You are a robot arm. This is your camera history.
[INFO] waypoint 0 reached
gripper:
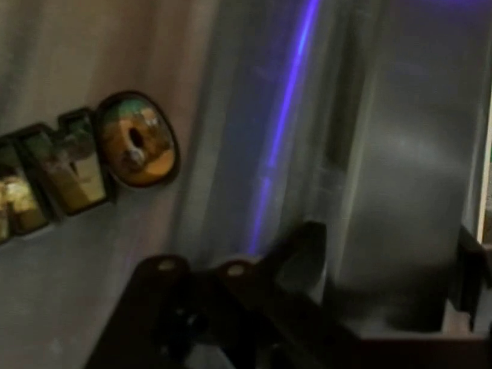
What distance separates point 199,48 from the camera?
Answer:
Roughly 17.5 centimeters.
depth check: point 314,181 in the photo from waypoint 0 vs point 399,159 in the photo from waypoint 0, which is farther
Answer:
Point 314,181 in the photo from waypoint 0.
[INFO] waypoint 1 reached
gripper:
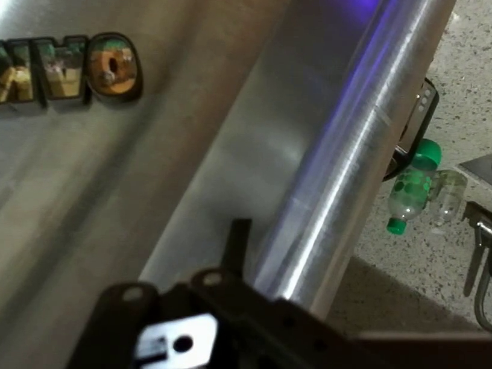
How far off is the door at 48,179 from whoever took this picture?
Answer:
Roughly 21.3 centimeters.
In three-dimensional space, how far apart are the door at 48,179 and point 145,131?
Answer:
Roughly 4.9 centimeters.
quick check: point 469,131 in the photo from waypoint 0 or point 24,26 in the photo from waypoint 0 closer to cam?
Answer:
Point 469,131 in the photo from waypoint 0.
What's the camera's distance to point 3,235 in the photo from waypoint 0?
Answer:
Roughly 14.6 centimeters.
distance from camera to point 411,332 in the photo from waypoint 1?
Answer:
Roughly 122.0 centimeters.
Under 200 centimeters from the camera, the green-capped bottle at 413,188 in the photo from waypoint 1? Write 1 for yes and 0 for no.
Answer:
1
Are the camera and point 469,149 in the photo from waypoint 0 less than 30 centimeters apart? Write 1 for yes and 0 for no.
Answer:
1
